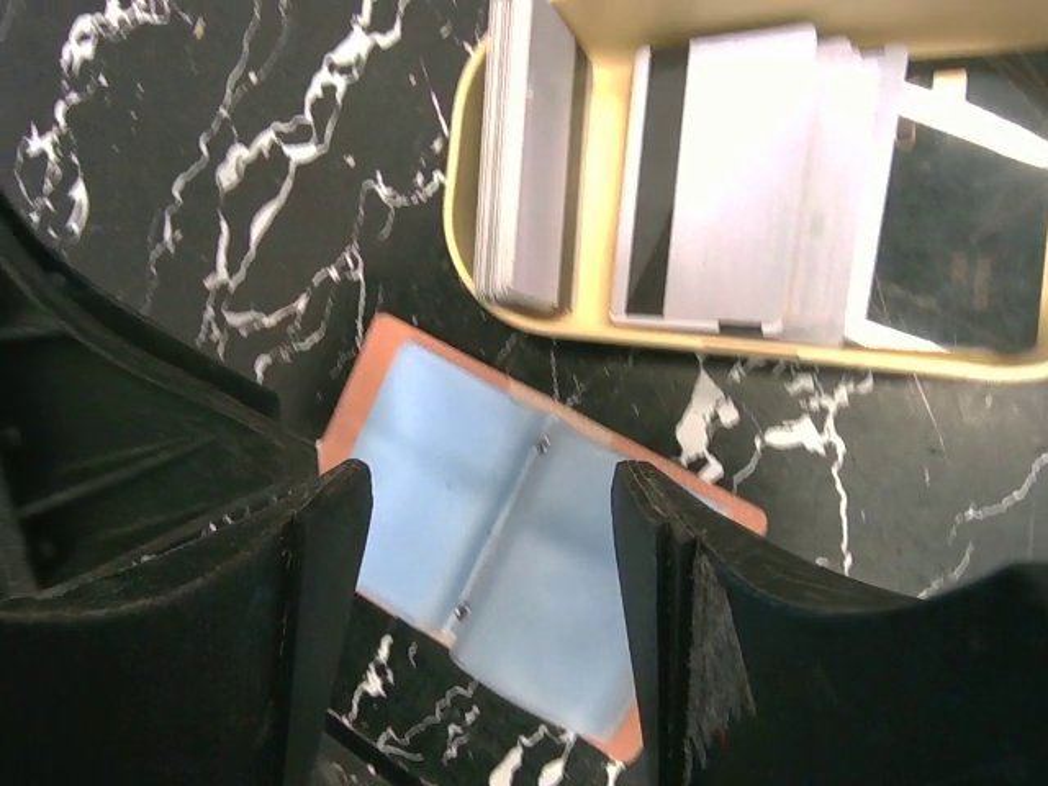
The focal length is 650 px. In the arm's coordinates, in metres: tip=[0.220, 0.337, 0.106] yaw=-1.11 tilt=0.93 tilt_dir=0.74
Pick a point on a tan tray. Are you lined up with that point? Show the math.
Tan tray: at (937, 28)
Going straight down, the gripper lands at: (572, 447)
Error right in the picture ≈ 0.108 m
Error up in the picture ≈ 0.122 m
Picture right, in the arm's axes = (cos(yaw), sin(yaw)) = (cos(-1.11), sin(-1.11)) = (0.445, -0.896)
Picture up, in the arm's axes = (-sin(yaw), cos(yaw)) = (0.896, 0.445)
Move = error right · picture right + error up · picture up = 0.108 · (0.445, -0.896) + 0.122 · (0.896, 0.445) = (0.157, -0.042) m
Target = tip + move = (0.220, 0.337) + (0.157, -0.042) = (0.377, 0.295) m
Distance to move = √(0.157² + (-0.042)²) = 0.163 m
Lined up (within 0.02 m)? 0.163 ≥ 0.02, so no
